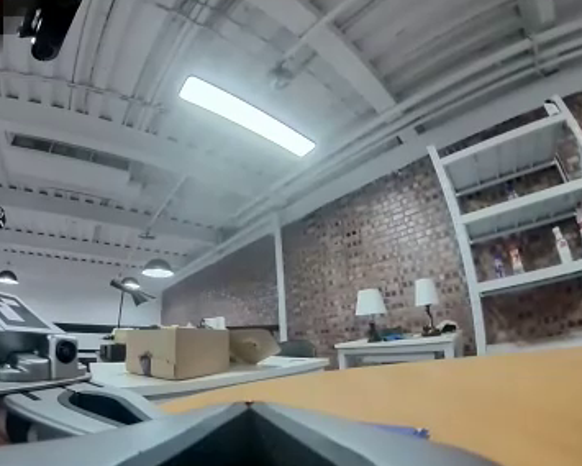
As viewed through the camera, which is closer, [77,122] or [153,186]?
[77,122]

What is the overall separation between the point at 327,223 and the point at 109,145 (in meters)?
2.321

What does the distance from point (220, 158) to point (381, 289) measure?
7.160 ft

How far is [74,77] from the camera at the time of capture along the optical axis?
1411 millimetres

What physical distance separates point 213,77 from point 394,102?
1450mm

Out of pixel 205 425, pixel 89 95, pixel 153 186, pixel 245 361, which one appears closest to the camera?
pixel 205 425

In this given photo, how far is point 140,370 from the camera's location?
51.5 centimetres

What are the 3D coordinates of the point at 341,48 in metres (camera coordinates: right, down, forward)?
(0.355, -1.200, 1.462)

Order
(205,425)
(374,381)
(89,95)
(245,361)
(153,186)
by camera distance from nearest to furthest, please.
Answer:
1. (205,425)
2. (374,381)
3. (245,361)
4. (89,95)
5. (153,186)

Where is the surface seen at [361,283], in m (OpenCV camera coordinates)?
(0.685, 0.467, 2.328)

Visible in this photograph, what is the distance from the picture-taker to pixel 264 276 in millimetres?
3285

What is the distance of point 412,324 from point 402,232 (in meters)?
0.792

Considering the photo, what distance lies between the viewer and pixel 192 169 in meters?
2.430

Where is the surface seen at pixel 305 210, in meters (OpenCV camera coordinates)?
(0.179, -0.268, 3.012)

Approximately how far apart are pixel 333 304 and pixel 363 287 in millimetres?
381

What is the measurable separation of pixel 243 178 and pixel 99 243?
341.8cm

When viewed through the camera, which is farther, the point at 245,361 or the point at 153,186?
the point at 153,186

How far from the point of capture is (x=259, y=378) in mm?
615

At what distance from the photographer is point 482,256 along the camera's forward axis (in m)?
1.678

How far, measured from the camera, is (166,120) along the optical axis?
2119mm

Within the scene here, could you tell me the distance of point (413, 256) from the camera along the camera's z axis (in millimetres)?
2043

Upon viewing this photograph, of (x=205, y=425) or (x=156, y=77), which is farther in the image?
(x=156, y=77)

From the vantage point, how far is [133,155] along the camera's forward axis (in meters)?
2.044
